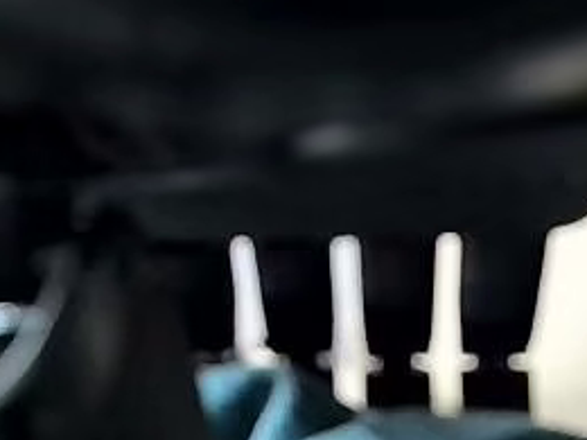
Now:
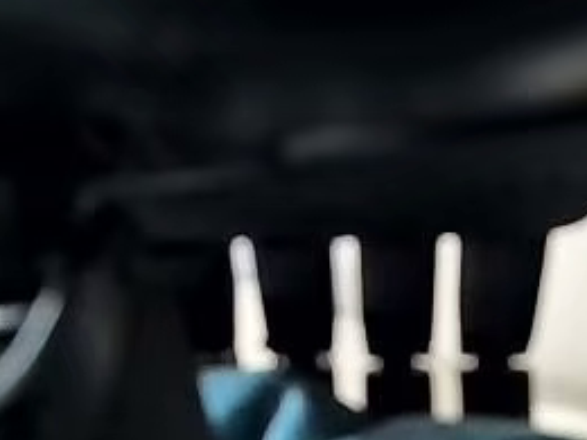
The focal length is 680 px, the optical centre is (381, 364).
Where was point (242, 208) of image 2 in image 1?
on the gripper
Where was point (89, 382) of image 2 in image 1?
on the gripper
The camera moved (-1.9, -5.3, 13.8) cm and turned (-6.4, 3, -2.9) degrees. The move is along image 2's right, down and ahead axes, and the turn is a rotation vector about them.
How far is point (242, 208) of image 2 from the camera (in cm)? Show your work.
Same point in image 1: it moves with the camera, so can't triangulate
Depth by eye ≈ 6.9 cm
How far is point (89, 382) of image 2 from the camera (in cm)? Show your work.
Same point in image 1: it moves with the camera, so can't triangulate
Depth by eye ≈ 6.2 cm
